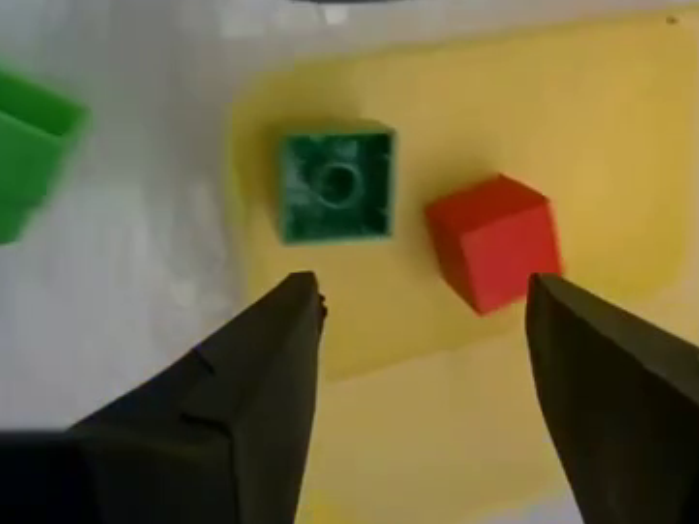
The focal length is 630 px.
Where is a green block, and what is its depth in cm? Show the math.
Pixel: (334, 184)
Opposite edges: (333, 128), (340, 240)
Span in pixels = √((340 − 333)² + (240 − 128)²) = 112 px
True span ≈ 3.5 cm
Distance from the camera = focal length × true span / span in pixels = 630 × 3.5 / 112 = 19.7 cm
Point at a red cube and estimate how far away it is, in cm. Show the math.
Pixel: (492, 238)
Opposite edges: (440, 265), (553, 219)
Span in pixels = √((553 − 440)² + (265 − 219)²) = 122 px
True span ≈ 4.0 cm
Distance from the camera = focal length × true span / span in pixels = 630 × 4.0 / 122 = 20.7 cm
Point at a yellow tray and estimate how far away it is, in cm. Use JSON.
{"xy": [608, 109], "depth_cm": 22.8}
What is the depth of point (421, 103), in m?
0.21
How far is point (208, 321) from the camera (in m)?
0.21
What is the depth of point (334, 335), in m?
0.22
